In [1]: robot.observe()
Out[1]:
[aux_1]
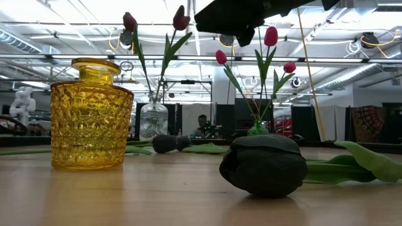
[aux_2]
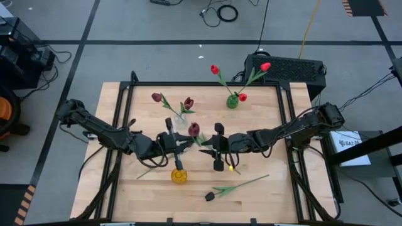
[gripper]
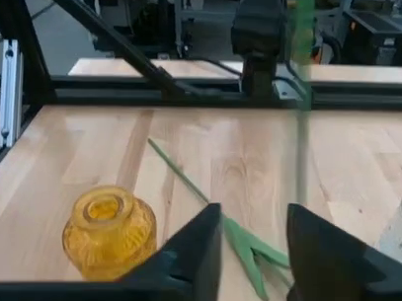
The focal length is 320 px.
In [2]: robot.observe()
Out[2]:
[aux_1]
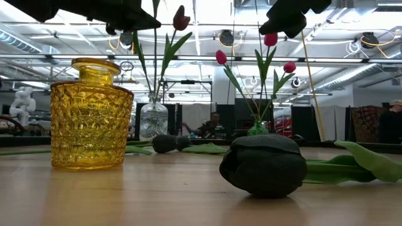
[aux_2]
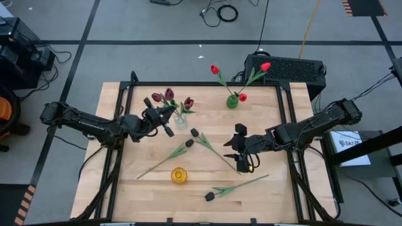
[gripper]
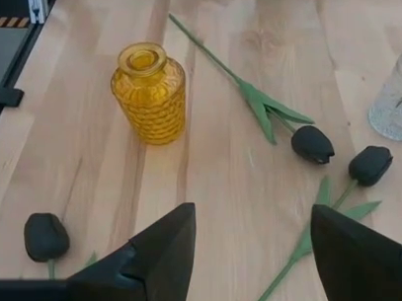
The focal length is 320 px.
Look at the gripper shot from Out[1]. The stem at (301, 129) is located 15.8 inches from the end effector's fingertips.
